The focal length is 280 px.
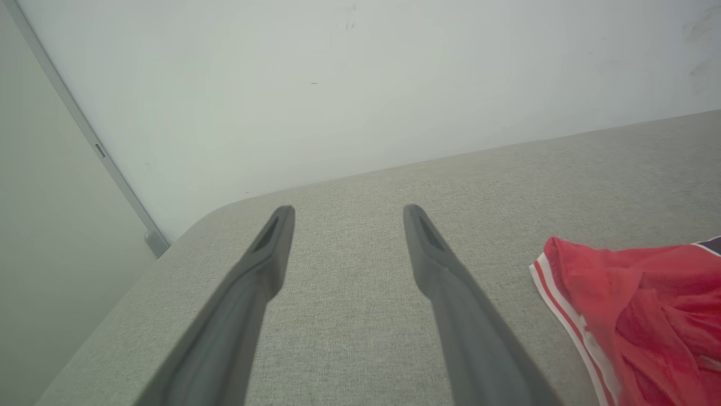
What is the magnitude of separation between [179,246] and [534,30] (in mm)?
804

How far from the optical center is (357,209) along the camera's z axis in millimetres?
392

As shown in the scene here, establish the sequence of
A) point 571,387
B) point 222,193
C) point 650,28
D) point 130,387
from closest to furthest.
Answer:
1. point 571,387
2. point 130,387
3. point 650,28
4. point 222,193

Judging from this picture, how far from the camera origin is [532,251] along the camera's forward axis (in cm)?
25.2

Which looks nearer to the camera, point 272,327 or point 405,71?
point 272,327

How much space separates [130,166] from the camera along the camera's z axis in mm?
766

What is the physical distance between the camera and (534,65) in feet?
1.921

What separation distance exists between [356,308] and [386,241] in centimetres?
8.9

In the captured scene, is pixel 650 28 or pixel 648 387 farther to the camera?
pixel 650 28

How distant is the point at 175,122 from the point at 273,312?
2.147 ft

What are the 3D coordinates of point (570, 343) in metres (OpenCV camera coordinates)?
(0.146, 0.104, 0.184)

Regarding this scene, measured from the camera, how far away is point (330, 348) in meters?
0.222

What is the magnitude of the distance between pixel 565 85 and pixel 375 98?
0.429 meters

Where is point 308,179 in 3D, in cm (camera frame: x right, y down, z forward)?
(-14.0, -4.2, 74.2)

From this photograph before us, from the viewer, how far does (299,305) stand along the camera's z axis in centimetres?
26.5

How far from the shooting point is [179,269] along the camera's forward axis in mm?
384

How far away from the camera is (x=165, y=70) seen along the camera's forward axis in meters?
0.630

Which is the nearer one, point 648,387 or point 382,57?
point 648,387

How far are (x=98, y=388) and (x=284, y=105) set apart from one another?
58.1 centimetres

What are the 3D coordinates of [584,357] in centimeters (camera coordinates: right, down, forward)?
(15.0, 10.9, 17.6)

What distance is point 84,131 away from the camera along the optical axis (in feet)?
2.236

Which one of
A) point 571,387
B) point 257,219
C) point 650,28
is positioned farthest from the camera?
point 650,28

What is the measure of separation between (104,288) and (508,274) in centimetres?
94.7
